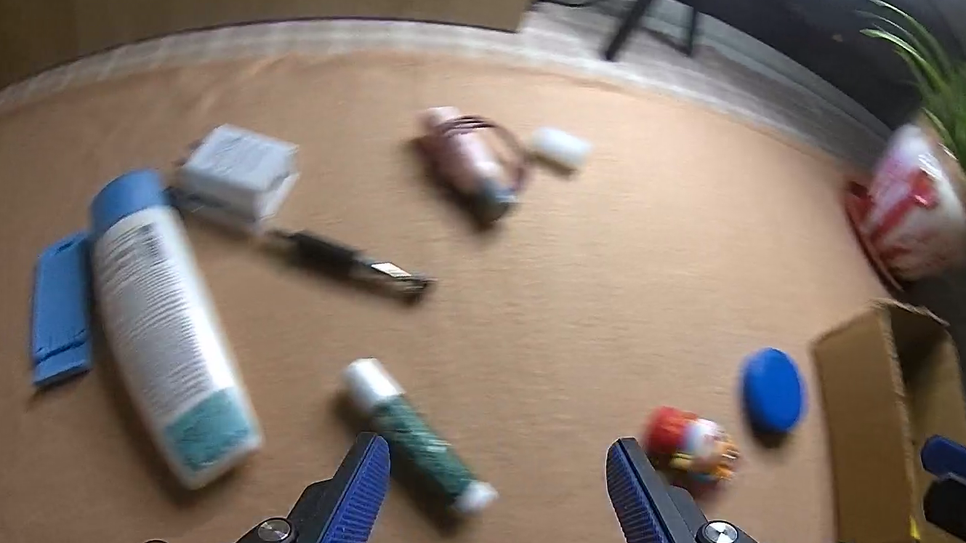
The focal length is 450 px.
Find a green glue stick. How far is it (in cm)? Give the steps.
Pixel: (416, 440)
Edge pixels: (348, 366), (480, 511)
Size in pixels = √((480 − 348)² + (511 − 366)²) = 196 px
True size ≈ 7.7 cm
Depth = focal length × true size ÷ size in pixels = 450 × 7.7 ÷ 196 = 17.7 cm
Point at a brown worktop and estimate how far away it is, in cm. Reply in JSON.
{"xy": [569, 280], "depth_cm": 23.1}
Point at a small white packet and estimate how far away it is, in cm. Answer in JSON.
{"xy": [238, 171], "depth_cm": 17.9}
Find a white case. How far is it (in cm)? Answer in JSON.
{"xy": [562, 147], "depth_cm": 25.9}
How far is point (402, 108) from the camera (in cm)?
25.0
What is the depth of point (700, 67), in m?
0.405
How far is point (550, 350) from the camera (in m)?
0.212
